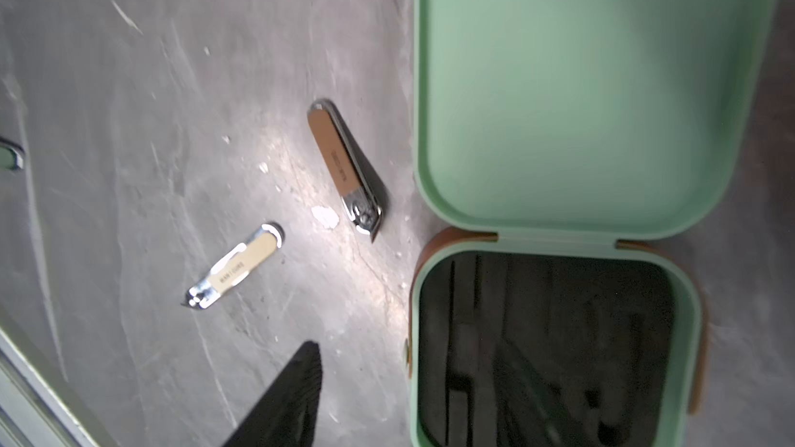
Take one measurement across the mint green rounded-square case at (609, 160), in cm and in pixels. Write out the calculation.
Real size: about 12.4 cm
Edges: (415, 119), (726, 186)
Apparent size = sqrt((726 - 415)^2 + (186 - 119)^2) = 318 px
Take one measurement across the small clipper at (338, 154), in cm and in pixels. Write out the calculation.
Real size: about 6.2 cm
Edges: (314, 102), (375, 235)
Apparent size = sqrt((375 - 314)^2 + (235 - 102)^2) = 146 px
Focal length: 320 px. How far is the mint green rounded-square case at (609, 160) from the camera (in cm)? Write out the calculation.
Distance = focal length * real size / apparent size = 320 * 12.4 / 318 = 12.5 cm
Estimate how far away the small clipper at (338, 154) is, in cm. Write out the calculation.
Distance = focal length * real size / apparent size = 320 * 6.2 / 146 = 13.6 cm
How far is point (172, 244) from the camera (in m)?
0.167
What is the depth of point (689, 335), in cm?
12.5
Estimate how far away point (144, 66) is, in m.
0.155
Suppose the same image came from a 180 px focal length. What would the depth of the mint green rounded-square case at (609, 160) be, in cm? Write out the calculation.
Distance = focal length * real size / apparent size = 180 * 12.4 / 318 = 7.0 cm
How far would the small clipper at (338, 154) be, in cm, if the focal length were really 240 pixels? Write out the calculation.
Distance = focal length * real size / apparent size = 240 * 6.2 / 146 = 10.2 cm
